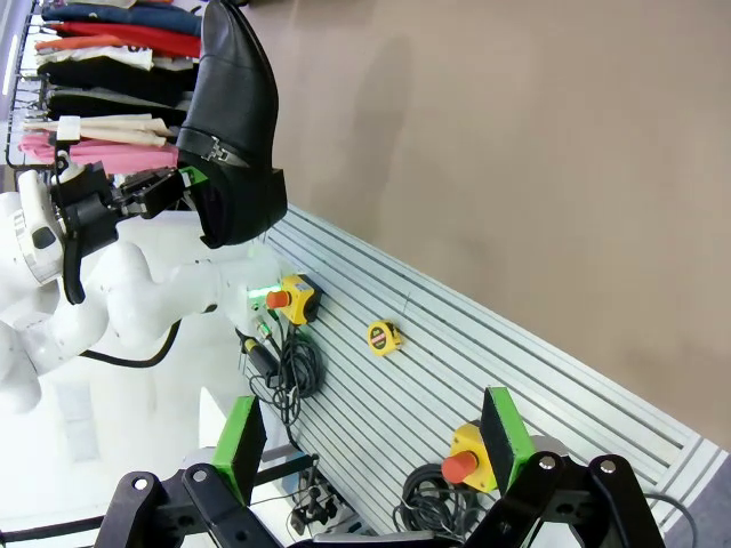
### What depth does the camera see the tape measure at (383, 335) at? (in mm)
703

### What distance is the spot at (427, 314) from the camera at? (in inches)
25.7

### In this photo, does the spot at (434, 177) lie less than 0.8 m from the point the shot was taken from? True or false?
true

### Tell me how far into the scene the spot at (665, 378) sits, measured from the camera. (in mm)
283

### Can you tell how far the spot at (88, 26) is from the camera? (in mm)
1128

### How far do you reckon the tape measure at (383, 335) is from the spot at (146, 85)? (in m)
1.474

